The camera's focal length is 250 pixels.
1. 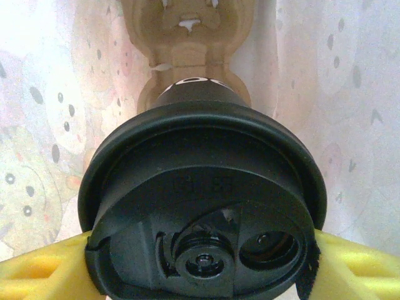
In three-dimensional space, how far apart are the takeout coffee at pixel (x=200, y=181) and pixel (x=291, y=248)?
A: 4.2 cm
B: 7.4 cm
A
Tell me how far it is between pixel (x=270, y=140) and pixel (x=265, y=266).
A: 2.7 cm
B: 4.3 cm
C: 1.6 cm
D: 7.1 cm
B
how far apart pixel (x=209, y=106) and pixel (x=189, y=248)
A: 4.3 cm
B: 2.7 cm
A
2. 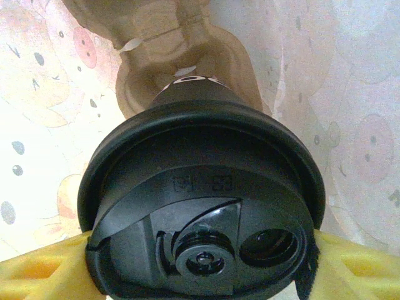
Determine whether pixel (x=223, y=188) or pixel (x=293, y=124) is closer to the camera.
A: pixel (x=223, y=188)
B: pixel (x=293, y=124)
A
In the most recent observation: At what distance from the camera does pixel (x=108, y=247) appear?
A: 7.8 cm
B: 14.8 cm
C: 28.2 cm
A
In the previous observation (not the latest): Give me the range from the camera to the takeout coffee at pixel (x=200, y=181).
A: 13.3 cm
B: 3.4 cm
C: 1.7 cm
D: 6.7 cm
D
